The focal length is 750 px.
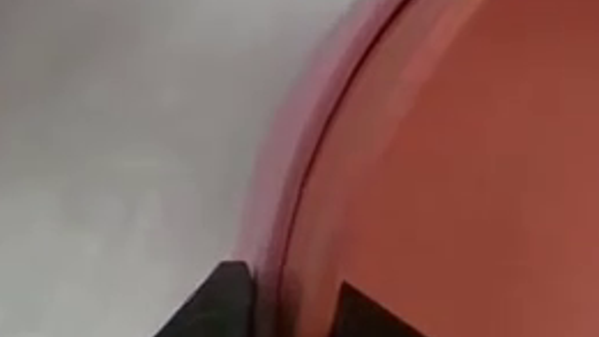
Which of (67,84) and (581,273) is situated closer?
(581,273)

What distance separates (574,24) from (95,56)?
4.78 inches

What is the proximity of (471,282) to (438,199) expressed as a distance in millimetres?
18

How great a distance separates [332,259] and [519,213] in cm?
6.5

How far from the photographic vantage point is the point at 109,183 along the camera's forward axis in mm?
203

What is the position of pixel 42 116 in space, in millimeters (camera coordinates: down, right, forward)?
(-14, -71, 199)

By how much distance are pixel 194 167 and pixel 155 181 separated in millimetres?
12

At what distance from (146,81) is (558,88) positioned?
10.8 centimetres

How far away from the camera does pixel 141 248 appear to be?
20.6cm

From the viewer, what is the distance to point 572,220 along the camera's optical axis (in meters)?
0.145

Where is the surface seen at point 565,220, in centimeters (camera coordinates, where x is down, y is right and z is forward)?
(0.9, 4.8, 14.5)

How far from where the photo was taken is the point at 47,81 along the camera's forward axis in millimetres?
198

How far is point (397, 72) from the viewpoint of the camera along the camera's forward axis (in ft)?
0.292

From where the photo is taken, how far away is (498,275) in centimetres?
14.2

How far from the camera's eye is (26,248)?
20.3 centimetres

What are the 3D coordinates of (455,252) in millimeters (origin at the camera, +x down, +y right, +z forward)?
(15, 27, 137)

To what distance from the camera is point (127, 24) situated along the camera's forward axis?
0.198 meters

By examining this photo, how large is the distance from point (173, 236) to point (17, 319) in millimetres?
52

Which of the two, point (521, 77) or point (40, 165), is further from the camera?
point (40, 165)

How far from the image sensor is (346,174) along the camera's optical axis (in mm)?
86
